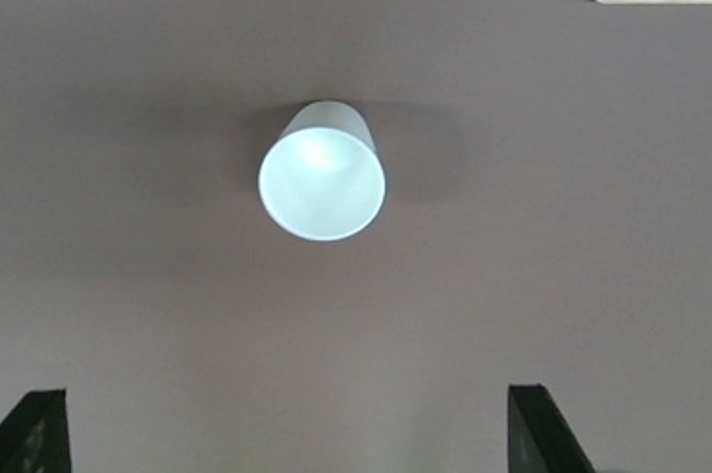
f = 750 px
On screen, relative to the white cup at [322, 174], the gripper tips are lower.
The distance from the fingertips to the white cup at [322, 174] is 14.1 inches.
